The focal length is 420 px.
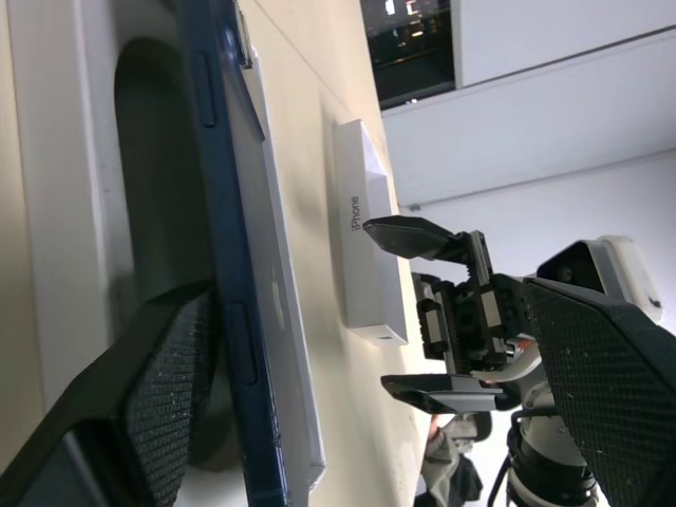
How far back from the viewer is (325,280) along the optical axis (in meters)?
0.306

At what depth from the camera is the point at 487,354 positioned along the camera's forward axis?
8.56 inches

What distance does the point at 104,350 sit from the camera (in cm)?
9.1

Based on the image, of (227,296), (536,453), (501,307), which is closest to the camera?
(227,296)

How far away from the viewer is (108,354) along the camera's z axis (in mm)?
62

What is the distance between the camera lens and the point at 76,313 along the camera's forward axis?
9.4 centimetres

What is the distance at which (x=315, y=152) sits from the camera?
0.343 meters

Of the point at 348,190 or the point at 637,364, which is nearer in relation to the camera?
the point at 637,364

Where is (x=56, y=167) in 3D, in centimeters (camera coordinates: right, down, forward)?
(-6.7, -2.1, 9.7)

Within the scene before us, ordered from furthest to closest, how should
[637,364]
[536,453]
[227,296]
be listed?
[536,453] > [227,296] > [637,364]

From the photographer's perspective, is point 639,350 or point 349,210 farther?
point 349,210

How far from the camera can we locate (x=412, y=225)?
0.220 metres

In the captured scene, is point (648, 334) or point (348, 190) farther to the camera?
point (348, 190)

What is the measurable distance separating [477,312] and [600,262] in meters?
0.065

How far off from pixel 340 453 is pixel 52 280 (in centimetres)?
21.7

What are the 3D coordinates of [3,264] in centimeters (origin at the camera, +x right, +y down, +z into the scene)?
(-7.4, 0.2, 9.1)

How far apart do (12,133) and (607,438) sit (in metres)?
0.139

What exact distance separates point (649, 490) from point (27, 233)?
0.427 ft

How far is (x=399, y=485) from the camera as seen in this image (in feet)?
1.212

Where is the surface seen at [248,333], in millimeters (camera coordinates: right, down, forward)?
(-18, 15, 82)

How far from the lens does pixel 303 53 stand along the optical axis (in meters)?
0.355

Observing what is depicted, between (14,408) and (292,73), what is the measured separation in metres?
0.290

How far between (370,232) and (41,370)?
0.525ft
